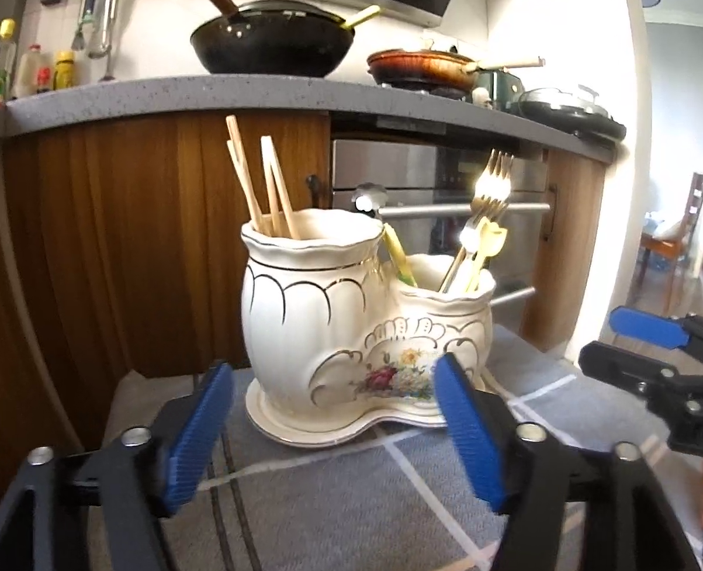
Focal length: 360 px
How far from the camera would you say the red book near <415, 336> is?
I don't see the red book anywhere in the frame.

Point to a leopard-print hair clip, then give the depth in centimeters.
This photo doesn't show any leopard-print hair clip.

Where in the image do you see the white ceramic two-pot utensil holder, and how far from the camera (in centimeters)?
<335, 319>, 19.1 cm

